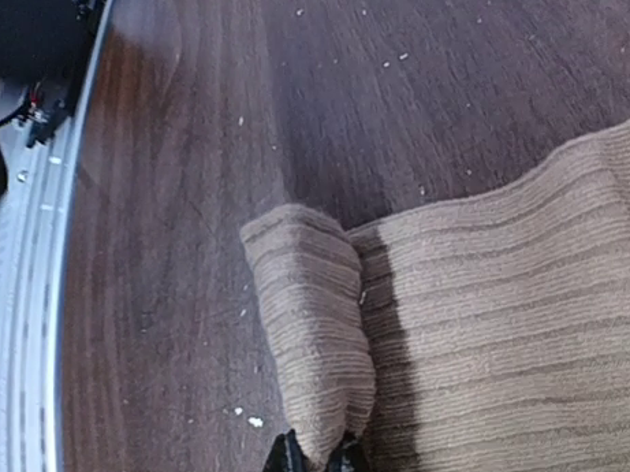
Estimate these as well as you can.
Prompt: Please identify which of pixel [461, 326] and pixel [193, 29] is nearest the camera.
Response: Pixel [461, 326].

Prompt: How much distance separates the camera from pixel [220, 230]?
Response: 0.150 m.

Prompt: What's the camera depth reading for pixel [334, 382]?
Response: 0.090 m.

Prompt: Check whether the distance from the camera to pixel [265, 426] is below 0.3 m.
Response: Yes.

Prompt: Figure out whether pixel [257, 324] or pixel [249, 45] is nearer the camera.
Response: Pixel [257, 324].

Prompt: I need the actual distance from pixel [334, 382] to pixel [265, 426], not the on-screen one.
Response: 0.039 m.

